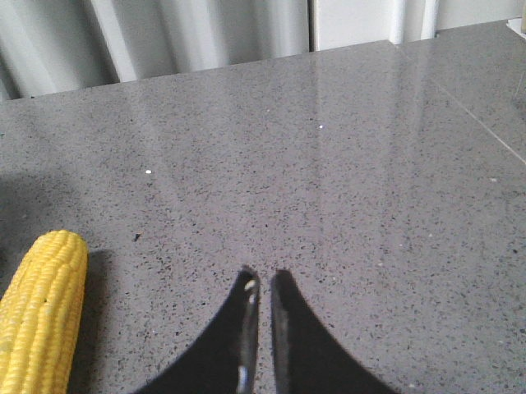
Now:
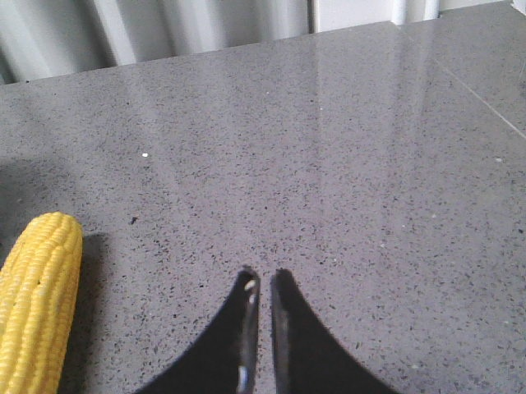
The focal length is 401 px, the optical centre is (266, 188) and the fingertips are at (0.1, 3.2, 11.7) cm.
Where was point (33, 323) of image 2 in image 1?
[39, 342]
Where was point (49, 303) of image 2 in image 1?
[55, 321]
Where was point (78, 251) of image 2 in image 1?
[83, 268]
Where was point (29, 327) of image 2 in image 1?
[36, 345]
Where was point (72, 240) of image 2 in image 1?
[77, 258]
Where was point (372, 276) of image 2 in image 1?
[370, 295]
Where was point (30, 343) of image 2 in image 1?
[37, 361]
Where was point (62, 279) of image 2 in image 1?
[68, 297]
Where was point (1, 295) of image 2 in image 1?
[8, 313]
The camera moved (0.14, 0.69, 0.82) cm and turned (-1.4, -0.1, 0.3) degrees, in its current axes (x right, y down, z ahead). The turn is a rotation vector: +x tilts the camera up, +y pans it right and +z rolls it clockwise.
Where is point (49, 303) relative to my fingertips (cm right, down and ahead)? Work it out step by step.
In image 1: (55, 321)
Lens distortion: small
Without the rotation = (55, 321) rotated by (1.4, 0.1, -0.3) degrees = (58, 311)
Disparity in x = 58 - 49 = 9 px, too small to triangulate
Depth by eye ≈ 23.6 cm
Right of the camera ≈ -12.6 cm
Down from the camera ≈ 6.7 cm
From the fingertips = (right, down, depth) - fingertips = (-12.6, 6.7, 23.6) - (0.1, 3.2, 11.7) = (-12.7, 3.5, 11.9) cm
Between the fingers? no
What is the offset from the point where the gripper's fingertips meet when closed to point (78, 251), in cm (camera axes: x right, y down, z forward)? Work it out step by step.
In image 1: (83, 268)
Lens distortion: small
Without the rotation = (83, 268) rotated by (1.4, 0.1, -0.3) degrees = (85, 259)
Disparity in y = 259 - 251 = 8 px, too small to triangulate
Depth by eye ≈ 28.3 cm
Right of the camera ≈ -13.1 cm
Down from the camera ≈ 4.4 cm
From the fingertips = (right, down, depth) - fingertips = (-13.1, 4.4, 28.3) - (0.1, 3.2, 11.7) = (-13.2, 1.2, 16.6) cm
Between the fingers? no
